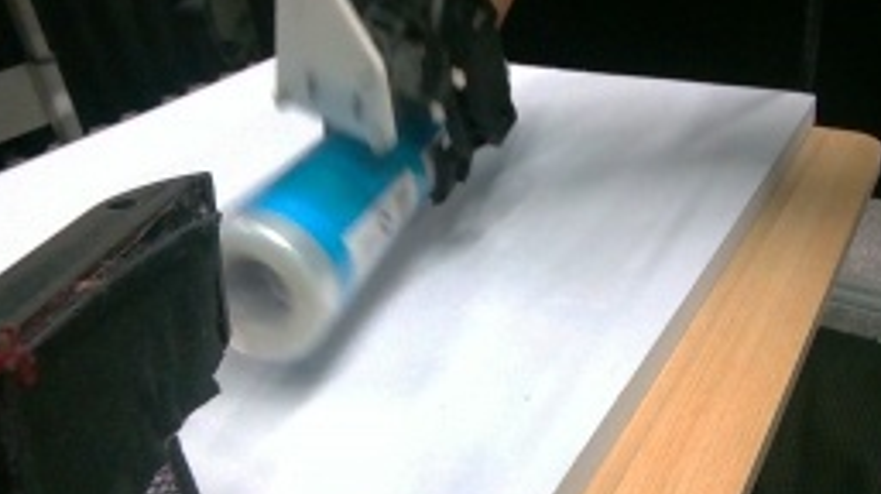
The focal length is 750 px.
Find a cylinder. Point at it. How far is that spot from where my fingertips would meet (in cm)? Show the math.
Where the fingertips would meet: at (571, 231), depth: about 11.4 cm
Cylinder: at (306, 234), depth: about 28.0 cm
Forward = object depth - fingertip depth = 28.0 - 11.4 = 16.6 cm
Right of the fingertips: about -8.5 cm
Down from the fingertips: about 1.2 cm
Distance = sqrt(forward^2 + right^2 + down^2) = sqrt(16.6^2 + (-8.5)^2 + 1.2^2) = 18.7 cm
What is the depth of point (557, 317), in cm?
33.8
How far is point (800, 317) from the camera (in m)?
0.347
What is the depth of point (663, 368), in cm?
32.4
